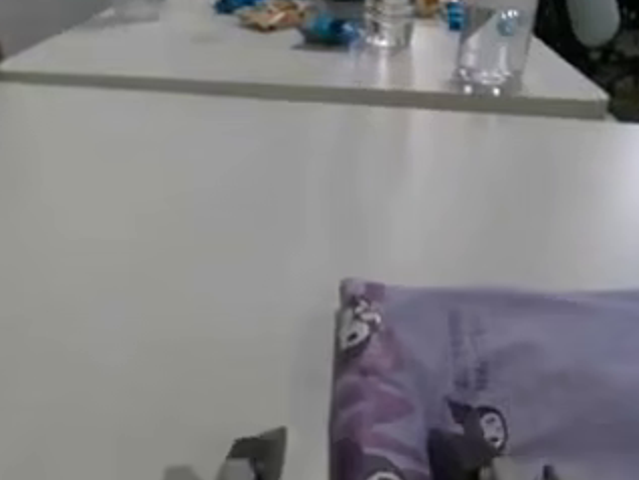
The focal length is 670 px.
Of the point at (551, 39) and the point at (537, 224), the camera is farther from the point at (551, 39).
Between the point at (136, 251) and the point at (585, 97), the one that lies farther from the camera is the point at (585, 97).
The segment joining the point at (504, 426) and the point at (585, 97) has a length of 46cm.
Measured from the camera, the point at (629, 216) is 41cm away.
